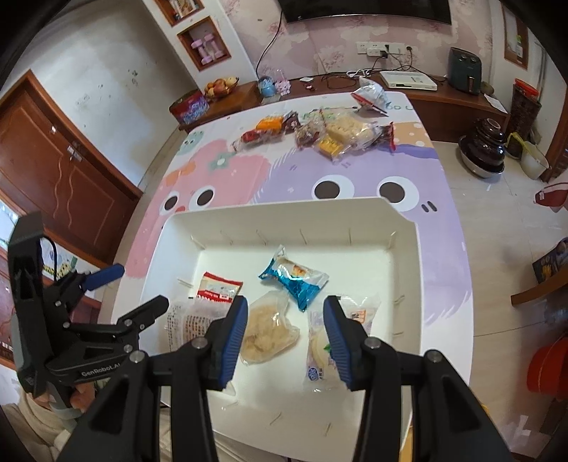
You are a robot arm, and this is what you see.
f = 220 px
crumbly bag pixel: 266,331
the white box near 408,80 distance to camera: 85.0cm
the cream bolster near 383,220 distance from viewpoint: no cream bolster visible
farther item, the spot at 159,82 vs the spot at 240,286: the spot at 159,82
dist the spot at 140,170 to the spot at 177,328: 239.5cm
